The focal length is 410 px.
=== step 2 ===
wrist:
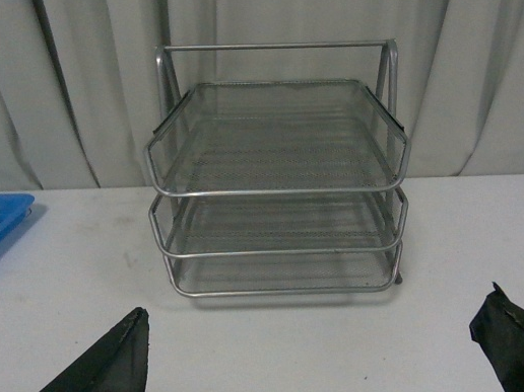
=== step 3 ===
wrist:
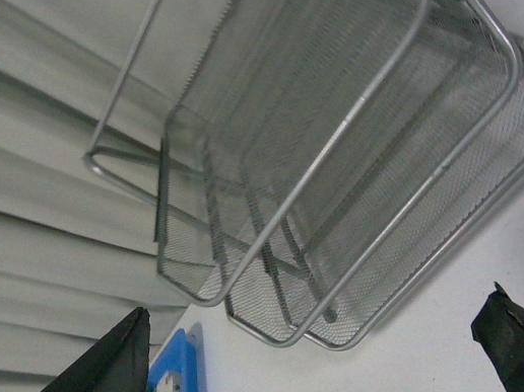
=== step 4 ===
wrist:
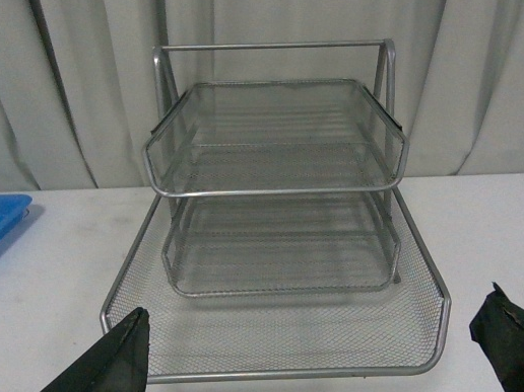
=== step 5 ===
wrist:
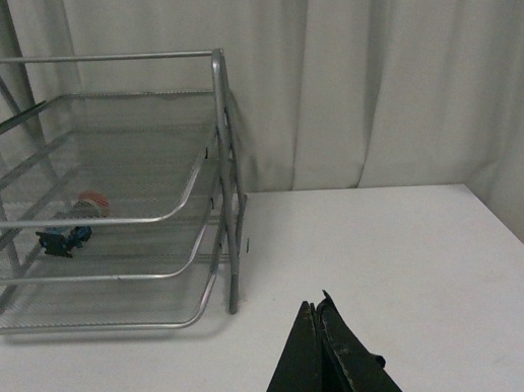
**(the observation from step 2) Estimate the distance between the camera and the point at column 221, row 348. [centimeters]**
42.4

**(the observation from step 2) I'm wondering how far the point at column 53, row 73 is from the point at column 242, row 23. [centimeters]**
31.1

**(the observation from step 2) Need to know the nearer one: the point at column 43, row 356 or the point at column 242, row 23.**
point at column 43, row 356

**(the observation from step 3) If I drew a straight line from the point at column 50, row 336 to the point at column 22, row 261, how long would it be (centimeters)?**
18.2

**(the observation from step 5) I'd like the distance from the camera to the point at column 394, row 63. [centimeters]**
59.3

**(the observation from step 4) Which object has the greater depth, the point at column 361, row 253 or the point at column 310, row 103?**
point at column 310, row 103

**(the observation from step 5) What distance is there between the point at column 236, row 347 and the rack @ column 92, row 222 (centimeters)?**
19.5

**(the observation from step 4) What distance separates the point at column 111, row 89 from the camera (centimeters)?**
65.7

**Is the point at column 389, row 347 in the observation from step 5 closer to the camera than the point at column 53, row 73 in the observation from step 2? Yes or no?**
yes

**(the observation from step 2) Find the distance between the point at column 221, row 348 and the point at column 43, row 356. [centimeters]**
19.1

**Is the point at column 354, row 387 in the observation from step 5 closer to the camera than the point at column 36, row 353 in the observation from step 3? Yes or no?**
yes

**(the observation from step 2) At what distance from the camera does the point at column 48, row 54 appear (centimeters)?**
63.8

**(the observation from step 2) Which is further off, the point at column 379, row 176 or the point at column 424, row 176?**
point at column 424, row 176

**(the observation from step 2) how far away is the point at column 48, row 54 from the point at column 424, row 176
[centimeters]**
66.6

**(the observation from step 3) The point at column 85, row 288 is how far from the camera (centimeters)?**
64.3

